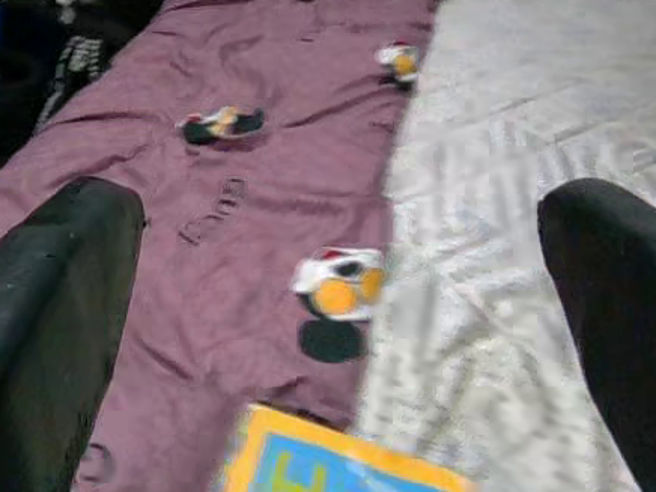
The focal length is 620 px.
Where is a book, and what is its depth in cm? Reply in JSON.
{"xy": [294, 474], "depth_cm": 39.7}
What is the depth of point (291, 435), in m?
0.418
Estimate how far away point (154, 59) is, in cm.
88.8
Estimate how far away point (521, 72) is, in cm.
88.9
